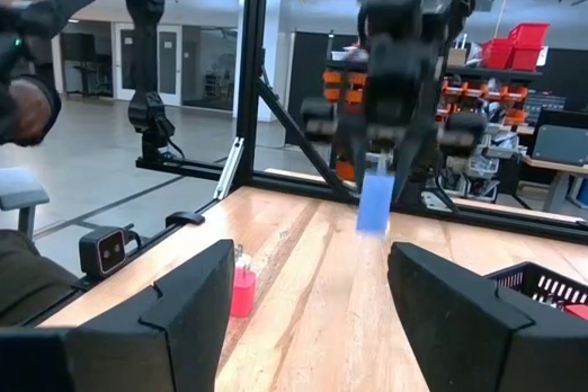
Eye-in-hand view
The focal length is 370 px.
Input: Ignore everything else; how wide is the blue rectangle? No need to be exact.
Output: 1 inch
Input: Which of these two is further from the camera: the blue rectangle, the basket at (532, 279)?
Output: the basket
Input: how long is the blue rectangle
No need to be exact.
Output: 2 inches
